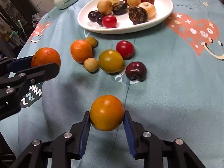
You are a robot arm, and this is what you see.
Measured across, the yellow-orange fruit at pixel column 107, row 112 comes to 3.5 cm.
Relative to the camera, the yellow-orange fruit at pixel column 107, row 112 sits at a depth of 9.9 cm.
